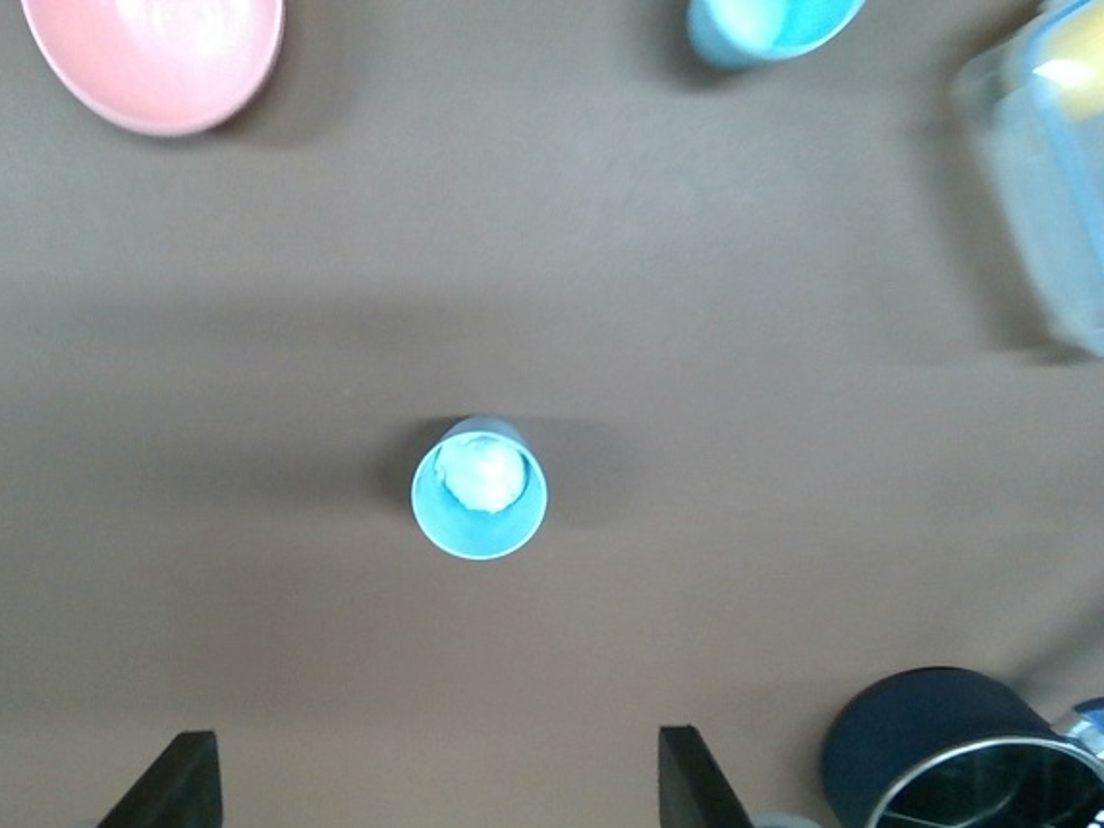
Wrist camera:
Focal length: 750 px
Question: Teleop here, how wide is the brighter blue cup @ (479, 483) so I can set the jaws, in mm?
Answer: 83 mm

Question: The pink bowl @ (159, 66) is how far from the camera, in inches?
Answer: 16.6 in

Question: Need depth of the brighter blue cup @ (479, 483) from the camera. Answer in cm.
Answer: 48.6 cm

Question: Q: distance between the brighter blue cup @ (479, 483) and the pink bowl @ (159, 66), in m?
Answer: 0.307 m

